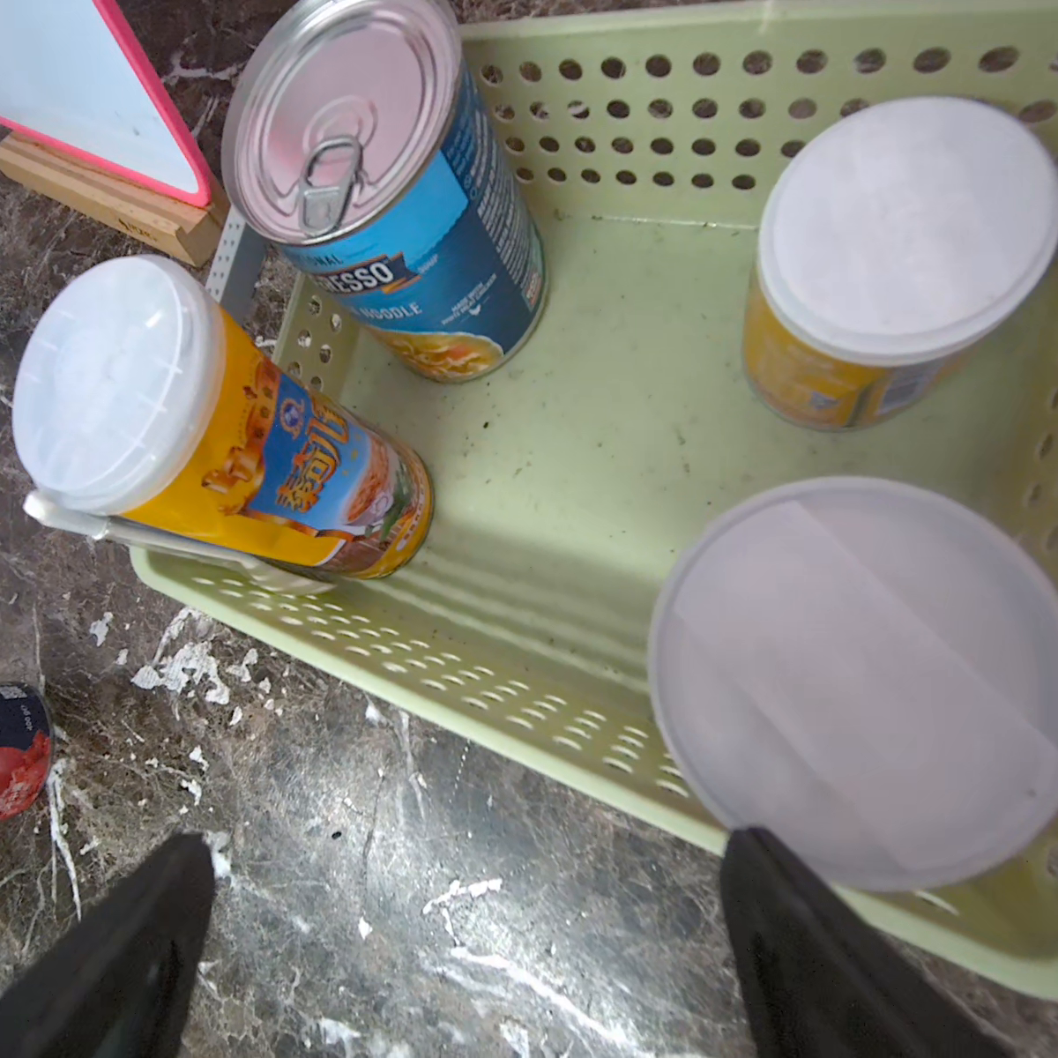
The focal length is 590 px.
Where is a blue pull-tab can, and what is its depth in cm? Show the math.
Location: (380, 183)
Edges: (265, 237), (499, 146)
Size in pixels = sqrt((499 - 265)^2 + (237 - 146)^2) = 251 px
Physical size: about 8.0 cm
Depth = focal length * physical size / size in pixels = 590 * 8.0 / 251 = 18.8 cm
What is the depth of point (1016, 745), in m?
0.094
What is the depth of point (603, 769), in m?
0.160
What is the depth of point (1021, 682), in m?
0.095
